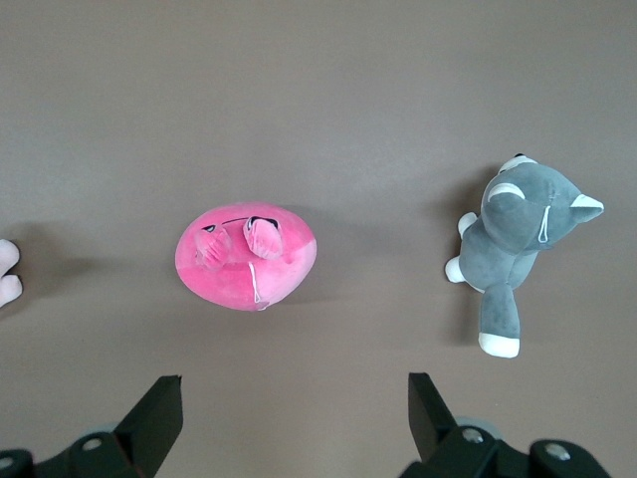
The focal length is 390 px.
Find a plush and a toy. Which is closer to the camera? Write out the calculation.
Plush: at (244, 254), depth ≈ 43.4 cm
Toy: at (10, 254), depth ≈ 57.7 cm
Comparison: 43.4 < 57.7
Closer: plush
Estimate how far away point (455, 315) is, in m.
0.62
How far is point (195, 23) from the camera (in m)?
0.57
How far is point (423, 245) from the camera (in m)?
0.61
